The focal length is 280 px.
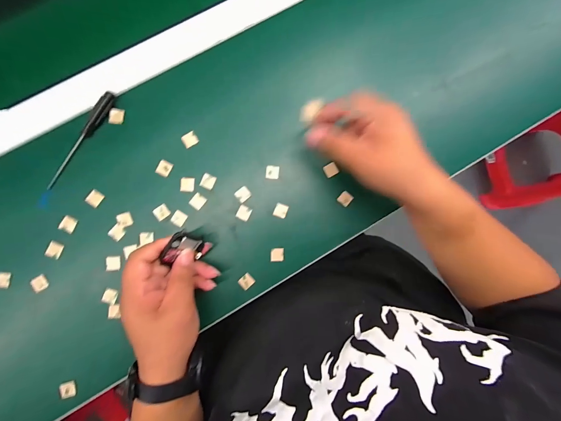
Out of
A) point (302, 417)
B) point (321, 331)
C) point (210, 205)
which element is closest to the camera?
point (302, 417)

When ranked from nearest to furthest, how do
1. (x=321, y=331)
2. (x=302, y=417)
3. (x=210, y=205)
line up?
1. (x=302, y=417)
2. (x=321, y=331)
3. (x=210, y=205)

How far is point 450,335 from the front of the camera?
241 mm

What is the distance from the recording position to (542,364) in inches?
8.04

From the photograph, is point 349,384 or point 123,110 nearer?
point 349,384

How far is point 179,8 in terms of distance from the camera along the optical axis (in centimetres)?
46.3

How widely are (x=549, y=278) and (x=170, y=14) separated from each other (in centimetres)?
63.7

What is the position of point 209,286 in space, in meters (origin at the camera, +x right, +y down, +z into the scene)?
(-0.078, 0.085, 0.310)

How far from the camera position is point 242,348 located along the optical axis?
1.103 ft

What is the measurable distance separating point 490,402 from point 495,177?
3.787 feet

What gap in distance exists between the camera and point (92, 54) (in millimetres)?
412

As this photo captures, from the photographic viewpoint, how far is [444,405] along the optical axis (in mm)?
192

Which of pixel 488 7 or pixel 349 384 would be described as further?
pixel 488 7

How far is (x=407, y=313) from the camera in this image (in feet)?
0.901

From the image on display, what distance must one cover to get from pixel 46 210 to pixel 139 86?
0.183 metres

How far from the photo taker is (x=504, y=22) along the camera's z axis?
43.6 centimetres

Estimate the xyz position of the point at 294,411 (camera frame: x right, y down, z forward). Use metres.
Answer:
(0.012, 0.175, 0.243)

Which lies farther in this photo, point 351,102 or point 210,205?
point 210,205

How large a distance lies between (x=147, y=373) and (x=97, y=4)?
47.9 centimetres

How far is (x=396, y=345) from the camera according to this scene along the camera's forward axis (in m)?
0.241

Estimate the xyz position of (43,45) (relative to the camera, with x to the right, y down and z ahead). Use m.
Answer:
(-0.309, -0.214, 0.363)

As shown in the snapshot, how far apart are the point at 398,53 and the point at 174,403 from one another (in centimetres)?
60.9

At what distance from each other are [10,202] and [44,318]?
0.504 ft
